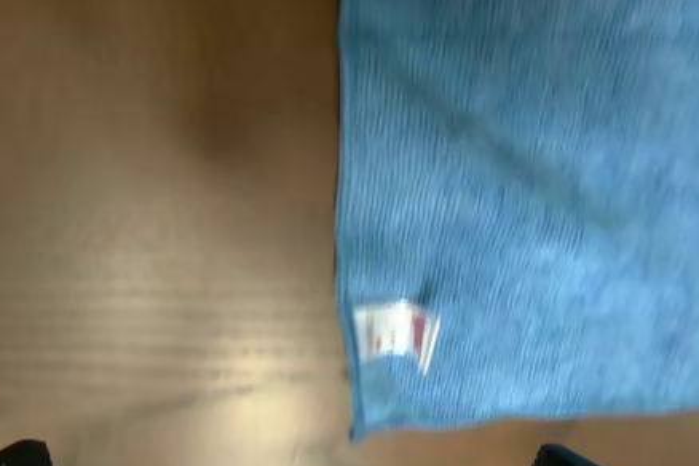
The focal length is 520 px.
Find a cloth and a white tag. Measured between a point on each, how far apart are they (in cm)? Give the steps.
Cloth: at (568, 205), depth ≈ 18.5 cm
White tag: at (391, 335), depth ≈ 20.2 cm
Gap in the image plane ≈ 7.7 cm
Depth gap = 20.2 − 18.5 = 1.7 cm
Total distance = √(gap in the image plane² + depth gap²) = √(7.7² + 1.7²) = 7.9 cm
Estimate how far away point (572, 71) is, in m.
0.17
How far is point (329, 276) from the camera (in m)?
0.19
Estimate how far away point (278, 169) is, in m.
0.18
